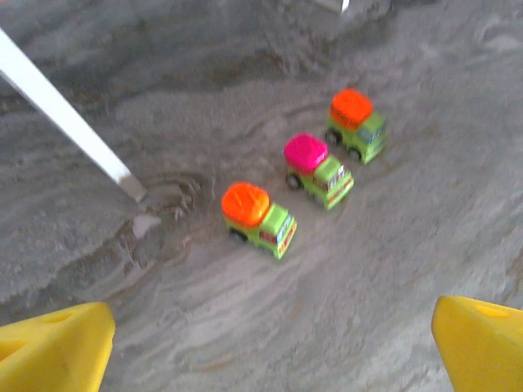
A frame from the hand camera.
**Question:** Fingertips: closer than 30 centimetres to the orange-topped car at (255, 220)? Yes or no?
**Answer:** yes

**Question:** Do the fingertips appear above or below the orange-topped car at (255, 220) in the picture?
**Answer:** below

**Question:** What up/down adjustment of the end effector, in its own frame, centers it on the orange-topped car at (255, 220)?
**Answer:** down by 2.9 centimetres

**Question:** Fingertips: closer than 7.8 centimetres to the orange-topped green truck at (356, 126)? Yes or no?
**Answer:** no

